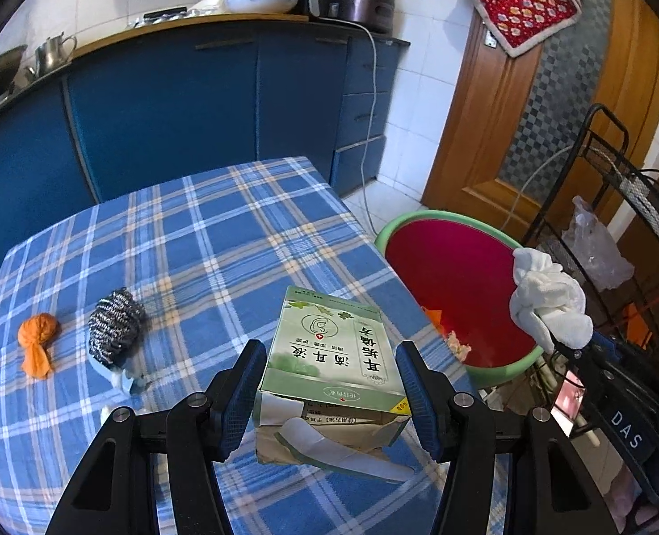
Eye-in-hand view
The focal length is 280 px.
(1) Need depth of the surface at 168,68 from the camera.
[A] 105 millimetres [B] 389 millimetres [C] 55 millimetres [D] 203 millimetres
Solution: B
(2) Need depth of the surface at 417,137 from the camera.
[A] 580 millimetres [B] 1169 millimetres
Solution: B
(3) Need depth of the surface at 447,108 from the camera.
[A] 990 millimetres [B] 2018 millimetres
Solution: A
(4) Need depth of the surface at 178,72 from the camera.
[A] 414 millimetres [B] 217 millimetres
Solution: A
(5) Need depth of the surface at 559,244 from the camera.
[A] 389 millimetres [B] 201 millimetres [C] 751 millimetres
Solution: A
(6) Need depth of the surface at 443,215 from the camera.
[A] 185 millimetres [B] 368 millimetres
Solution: B
